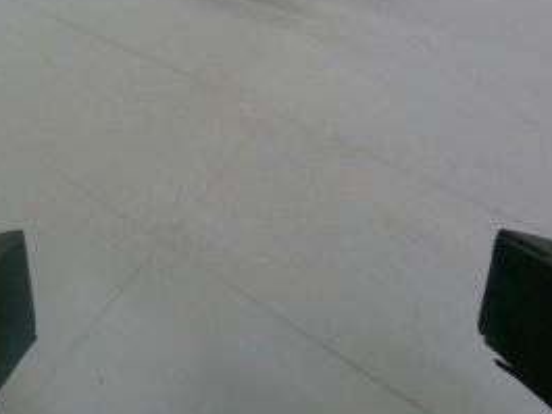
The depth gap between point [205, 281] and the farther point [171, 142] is 40 mm.
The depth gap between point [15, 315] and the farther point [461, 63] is 185 mm.
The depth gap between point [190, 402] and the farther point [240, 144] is 63 mm.
